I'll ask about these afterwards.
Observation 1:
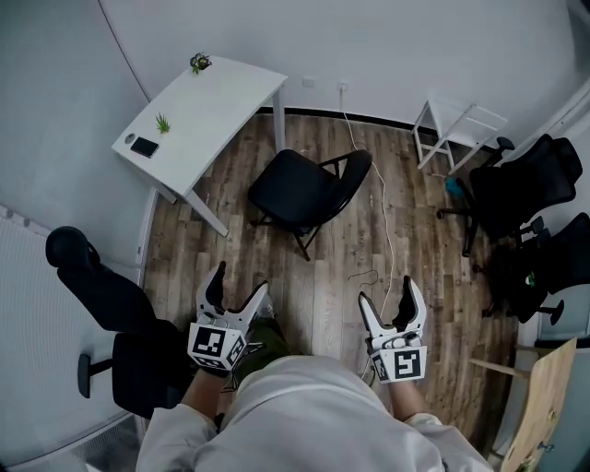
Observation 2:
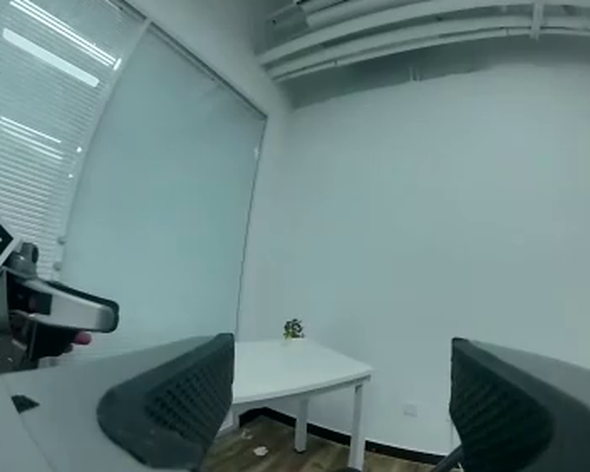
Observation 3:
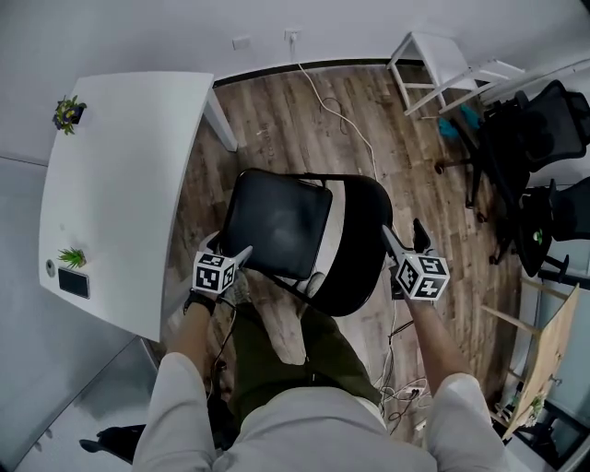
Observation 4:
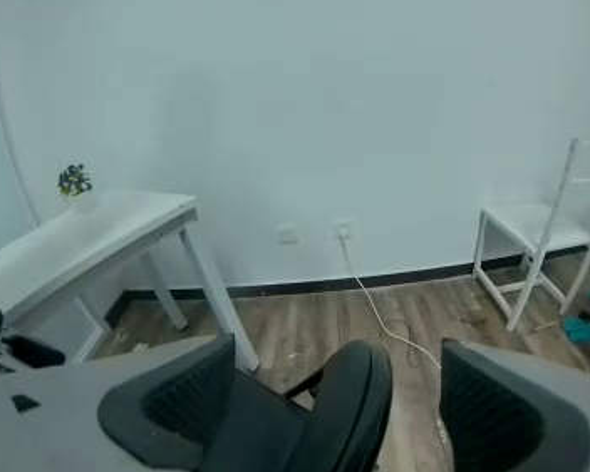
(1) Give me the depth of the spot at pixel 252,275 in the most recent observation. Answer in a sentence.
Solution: I'd estimate 134.3 centimetres.
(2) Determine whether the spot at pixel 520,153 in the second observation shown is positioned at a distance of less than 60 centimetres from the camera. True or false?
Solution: false
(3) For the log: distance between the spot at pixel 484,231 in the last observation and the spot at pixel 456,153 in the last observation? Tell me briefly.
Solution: Looks like 48.1 centimetres.
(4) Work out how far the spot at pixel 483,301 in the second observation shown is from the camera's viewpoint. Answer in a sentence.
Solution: The spot at pixel 483,301 in the second observation shown sits about 115.8 centimetres away.
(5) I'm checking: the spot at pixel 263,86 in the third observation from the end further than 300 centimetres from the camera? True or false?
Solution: false
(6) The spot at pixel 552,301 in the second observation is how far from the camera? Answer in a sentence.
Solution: The camera is 93.5 centimetres from the spot at pixel 552,301 in the second observation.
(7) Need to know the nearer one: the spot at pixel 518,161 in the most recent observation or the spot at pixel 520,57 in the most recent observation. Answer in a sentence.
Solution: Pretty sure it's the spot at pixel 520,57 in the most recent observation.
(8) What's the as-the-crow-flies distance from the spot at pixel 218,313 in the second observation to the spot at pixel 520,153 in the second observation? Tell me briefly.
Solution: roughly 217.7 centimetres
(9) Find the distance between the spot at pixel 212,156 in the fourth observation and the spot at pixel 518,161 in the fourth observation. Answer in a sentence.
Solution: The distance is about 141.7 centimetres.
